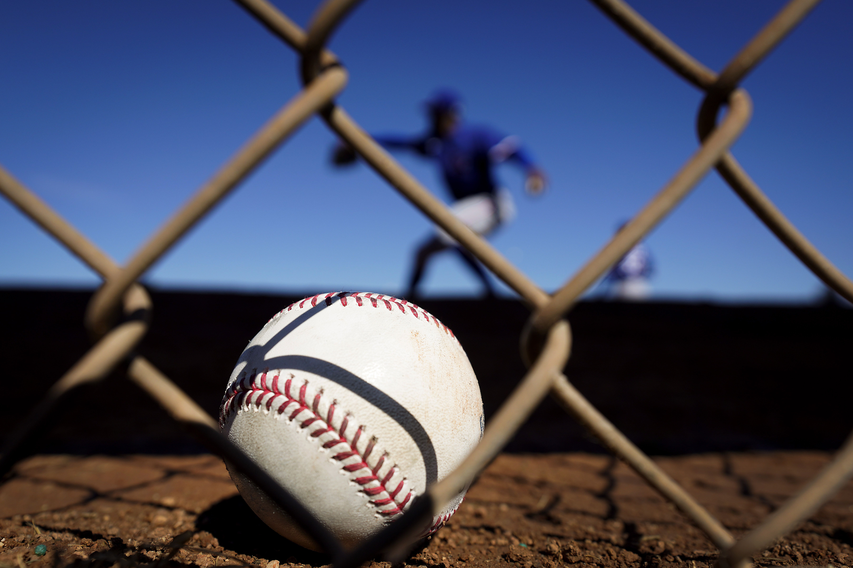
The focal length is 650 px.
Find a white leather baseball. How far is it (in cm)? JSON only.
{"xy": [352, 410], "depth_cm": 17.7}
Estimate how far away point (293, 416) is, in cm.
17.7
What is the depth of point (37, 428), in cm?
13.2
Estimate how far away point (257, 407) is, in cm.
18.1
